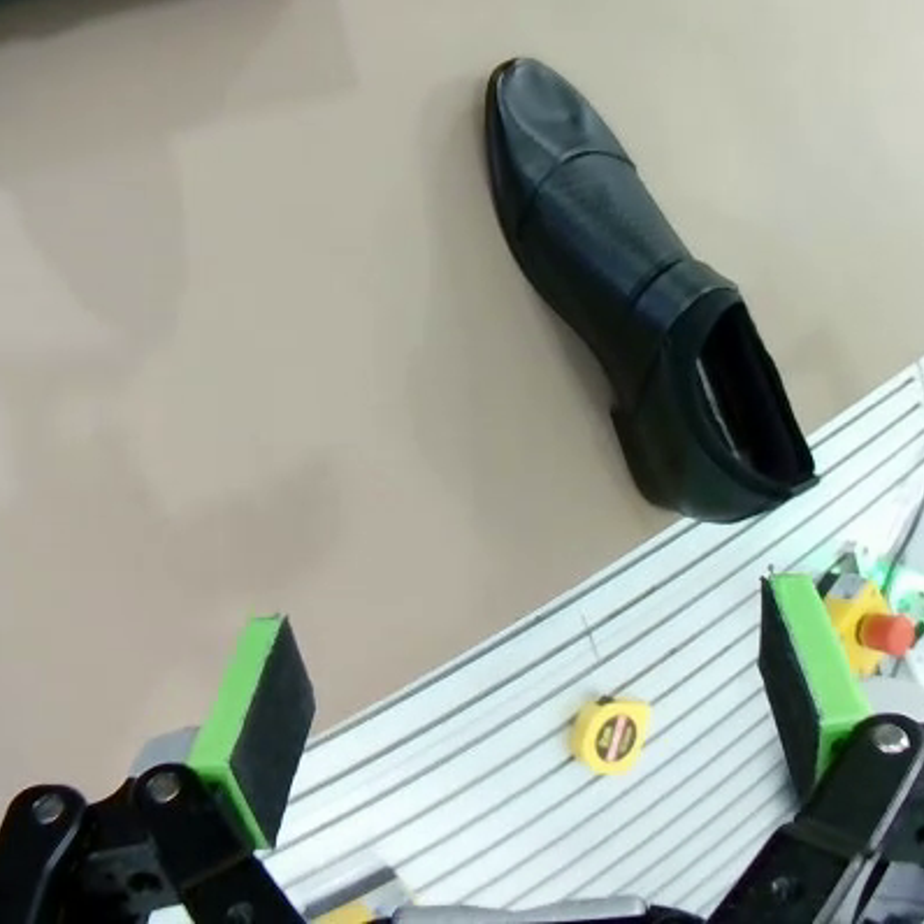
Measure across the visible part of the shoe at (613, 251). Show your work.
Physical size: about 26.9 cm
Edge pixels: (510, 60), (755, 513)
Size in pixels = sqrt((755 - 510)^2 + (513 - 60)^2) = 515 px
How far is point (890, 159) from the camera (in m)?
0.63
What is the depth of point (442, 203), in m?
0.43
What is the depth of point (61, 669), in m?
0.33
